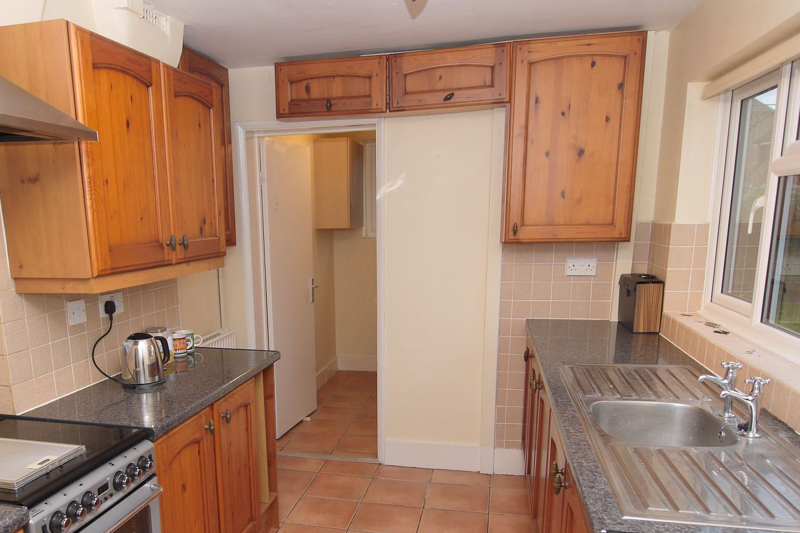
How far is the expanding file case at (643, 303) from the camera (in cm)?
317.1
